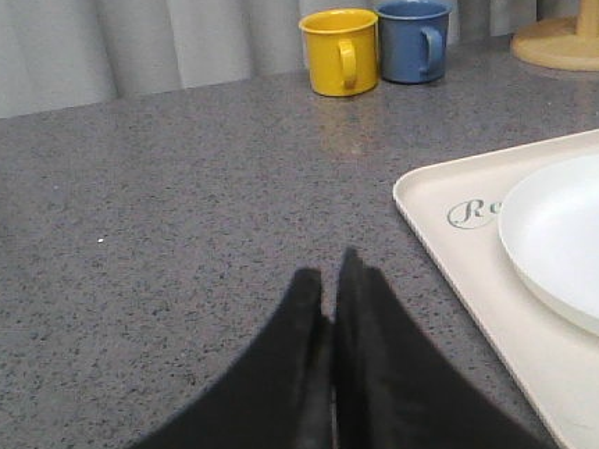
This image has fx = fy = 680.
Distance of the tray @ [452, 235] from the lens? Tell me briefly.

Close to 16.8 inches.

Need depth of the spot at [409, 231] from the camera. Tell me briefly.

Roughly 17.3 inches.

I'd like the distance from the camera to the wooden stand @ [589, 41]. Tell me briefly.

Looks like 26.4 inches.

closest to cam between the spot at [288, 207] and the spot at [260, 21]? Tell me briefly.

Closer: the spot at [288, 207]

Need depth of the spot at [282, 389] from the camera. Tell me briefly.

The spot at [282, 389] sits about 3.2 inches away.

